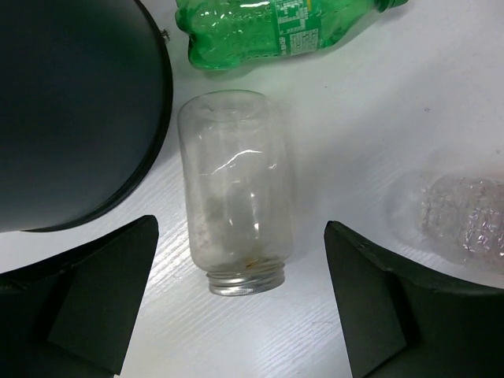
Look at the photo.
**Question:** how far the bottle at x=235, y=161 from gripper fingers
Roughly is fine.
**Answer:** The fingertips are 11 cm from the bottle at x=235, y=161.

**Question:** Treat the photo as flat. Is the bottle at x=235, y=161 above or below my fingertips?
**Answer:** In the photo, the bottle at x=235, y=161 is above the fingertips.

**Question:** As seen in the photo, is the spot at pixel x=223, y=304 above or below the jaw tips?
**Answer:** The spot at pixel x=223, y=304 appears below the jaw tips in the photo.

